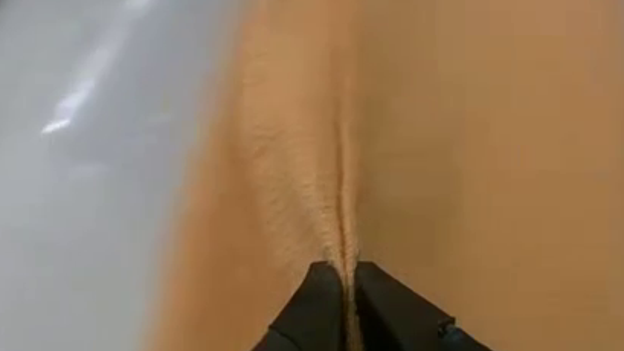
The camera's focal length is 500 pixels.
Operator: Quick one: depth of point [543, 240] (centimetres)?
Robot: about 19.7 centimetres
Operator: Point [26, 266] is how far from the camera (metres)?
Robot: about 0.260 metres
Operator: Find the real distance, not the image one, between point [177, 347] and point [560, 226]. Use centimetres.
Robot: about 17.0 centimetres
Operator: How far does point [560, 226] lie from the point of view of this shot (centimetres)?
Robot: about 19.9 centimetres
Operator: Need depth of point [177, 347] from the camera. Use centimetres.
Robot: about 21.5 centimetres
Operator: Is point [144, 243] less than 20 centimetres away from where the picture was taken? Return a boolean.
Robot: false
